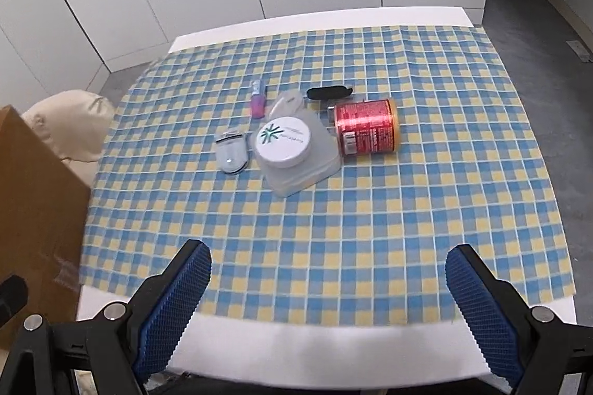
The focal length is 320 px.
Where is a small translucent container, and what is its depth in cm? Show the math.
Pixel: (297, 168)
Opposite edges: (279, 117), (312, 184)
Size in the image = √((312 − 279)² + (184 − 117)²) = 75 px
Actual size ≈ 7.7 cm
Distance = focal length × actual size / size in the image = 320 × 7.7 / 75 = 32.9 cm
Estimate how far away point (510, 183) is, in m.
0.304
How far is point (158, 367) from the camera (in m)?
0.064
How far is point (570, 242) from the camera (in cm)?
65.7
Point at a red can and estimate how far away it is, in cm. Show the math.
Pixel: (366, 126)
Opposite edges: (336, 131), (398, 124)
Size in the image = √((398 − 336)² + (131 − 124)²) = 62 px
Actual size ≈ 6.0 cm
Distance = focal length × actual size / size in the image = 320 × 6.0 / 62 = 31.0 cm
